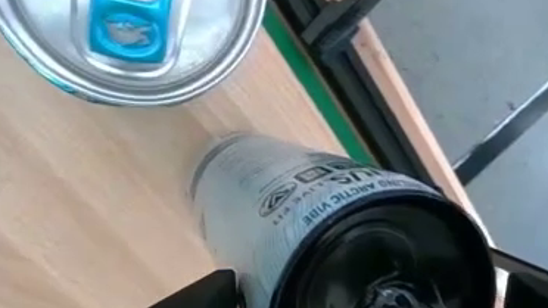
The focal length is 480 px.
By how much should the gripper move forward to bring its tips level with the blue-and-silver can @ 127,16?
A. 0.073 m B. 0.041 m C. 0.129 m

A

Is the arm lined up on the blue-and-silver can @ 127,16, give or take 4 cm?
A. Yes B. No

B

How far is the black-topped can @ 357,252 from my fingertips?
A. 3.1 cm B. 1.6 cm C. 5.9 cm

B

